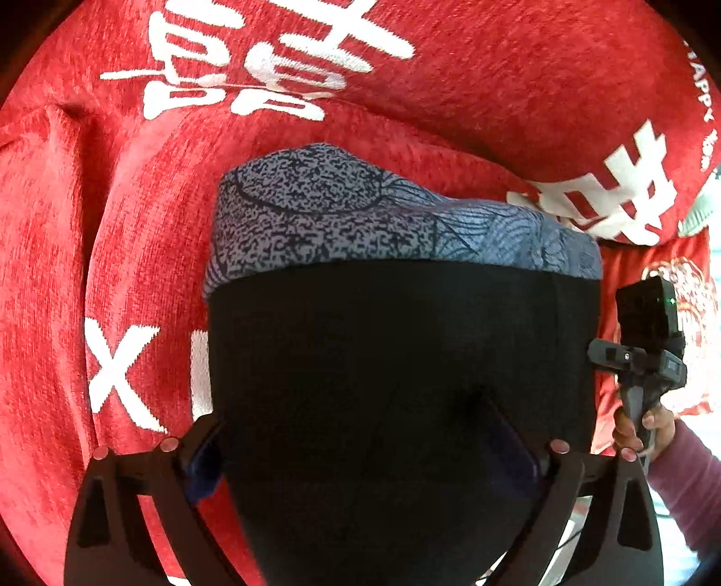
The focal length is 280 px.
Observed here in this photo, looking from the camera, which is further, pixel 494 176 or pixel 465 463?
pixel 494 176

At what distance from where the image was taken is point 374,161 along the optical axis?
0.15 metres

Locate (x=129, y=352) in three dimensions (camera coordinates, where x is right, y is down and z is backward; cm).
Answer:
(-11.5, 2.3, -9.8)

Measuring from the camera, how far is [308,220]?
0.07 metres

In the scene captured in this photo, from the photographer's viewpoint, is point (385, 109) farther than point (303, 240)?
Yes

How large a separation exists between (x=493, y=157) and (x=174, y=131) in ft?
0.80

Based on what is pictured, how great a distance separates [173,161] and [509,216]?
0.582 feet

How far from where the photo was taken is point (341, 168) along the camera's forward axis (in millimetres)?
76

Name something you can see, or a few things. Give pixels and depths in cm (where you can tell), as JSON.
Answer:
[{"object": "red blanket", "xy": [495, 89], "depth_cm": 11.8}, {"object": "folded pants", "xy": [397, 369]}]

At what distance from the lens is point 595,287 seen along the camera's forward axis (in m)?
0.17

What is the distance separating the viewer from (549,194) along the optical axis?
261mm

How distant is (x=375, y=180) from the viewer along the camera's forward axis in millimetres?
78

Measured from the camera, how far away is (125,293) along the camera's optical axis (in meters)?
0.10

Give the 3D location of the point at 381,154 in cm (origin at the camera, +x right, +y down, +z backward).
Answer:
(1.1, -9.5, -15.7)

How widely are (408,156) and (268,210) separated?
128mm

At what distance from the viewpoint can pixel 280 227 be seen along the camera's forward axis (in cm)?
6.8

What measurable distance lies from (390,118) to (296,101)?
0.07 metres

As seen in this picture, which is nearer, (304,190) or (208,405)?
(304,190)
